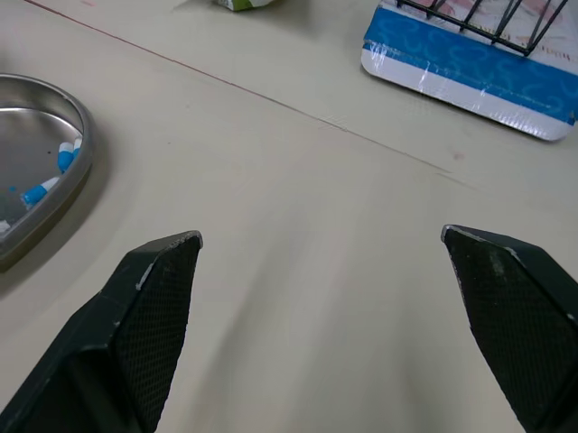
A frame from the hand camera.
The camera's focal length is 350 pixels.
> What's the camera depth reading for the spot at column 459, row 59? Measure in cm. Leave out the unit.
30.1
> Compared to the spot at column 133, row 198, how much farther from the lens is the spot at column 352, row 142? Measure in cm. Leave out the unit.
6.8
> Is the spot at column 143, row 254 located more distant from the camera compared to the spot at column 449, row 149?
nope
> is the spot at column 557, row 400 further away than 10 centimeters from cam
nope
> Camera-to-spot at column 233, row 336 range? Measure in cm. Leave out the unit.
15.7
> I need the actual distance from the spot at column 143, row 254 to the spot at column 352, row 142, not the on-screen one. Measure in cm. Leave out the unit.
21.1
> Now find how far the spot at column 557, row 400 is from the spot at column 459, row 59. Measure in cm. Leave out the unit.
30.9
